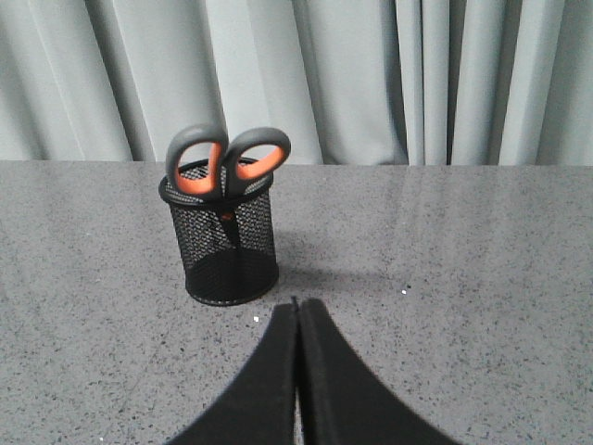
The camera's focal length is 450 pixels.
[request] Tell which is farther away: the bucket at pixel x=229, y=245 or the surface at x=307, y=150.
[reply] surface at x=307, y=150
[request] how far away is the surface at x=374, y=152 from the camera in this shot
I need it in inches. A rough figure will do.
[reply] 25
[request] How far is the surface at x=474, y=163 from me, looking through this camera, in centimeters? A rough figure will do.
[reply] 60
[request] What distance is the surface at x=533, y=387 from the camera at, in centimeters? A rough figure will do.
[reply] 29
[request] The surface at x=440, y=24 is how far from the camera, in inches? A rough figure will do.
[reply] 20
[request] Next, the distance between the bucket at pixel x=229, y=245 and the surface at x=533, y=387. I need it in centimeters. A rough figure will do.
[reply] 23
